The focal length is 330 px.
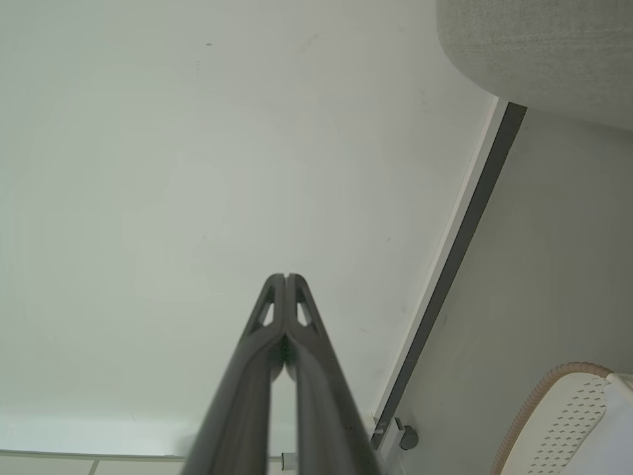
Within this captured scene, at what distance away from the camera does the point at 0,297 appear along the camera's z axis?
0.68 meters

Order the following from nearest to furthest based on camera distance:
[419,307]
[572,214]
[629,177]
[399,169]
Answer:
[629,177] → [572,214] → [399,169] → [419,307]

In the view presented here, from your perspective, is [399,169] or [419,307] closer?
[399,169]

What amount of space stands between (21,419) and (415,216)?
1.31m

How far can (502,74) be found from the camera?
0.29m

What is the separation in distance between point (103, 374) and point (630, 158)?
1207mm

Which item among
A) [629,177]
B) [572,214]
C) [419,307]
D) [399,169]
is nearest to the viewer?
[629,177]

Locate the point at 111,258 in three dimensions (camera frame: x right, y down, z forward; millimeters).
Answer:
(-454, 46, 674)

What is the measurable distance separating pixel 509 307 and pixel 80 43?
2.959 feet

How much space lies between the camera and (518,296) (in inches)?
25.11

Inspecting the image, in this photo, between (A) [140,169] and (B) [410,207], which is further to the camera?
(B) [410,207]

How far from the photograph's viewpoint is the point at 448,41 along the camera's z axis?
0.35 meters

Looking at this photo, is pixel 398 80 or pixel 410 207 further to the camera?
pixel 410 207

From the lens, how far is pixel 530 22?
22.8 centimetres

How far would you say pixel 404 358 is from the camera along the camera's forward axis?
939mm

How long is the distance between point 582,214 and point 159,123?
2.368 feet

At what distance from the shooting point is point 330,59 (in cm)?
56.9

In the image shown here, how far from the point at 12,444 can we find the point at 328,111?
1.44 meters

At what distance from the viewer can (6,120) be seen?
0.52m

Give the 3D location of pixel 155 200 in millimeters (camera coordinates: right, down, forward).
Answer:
(-326, -75, 631)

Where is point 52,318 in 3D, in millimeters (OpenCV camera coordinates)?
(-656, 200, 722)

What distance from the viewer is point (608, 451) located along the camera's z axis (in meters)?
0.39

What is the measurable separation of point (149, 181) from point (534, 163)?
0.73m
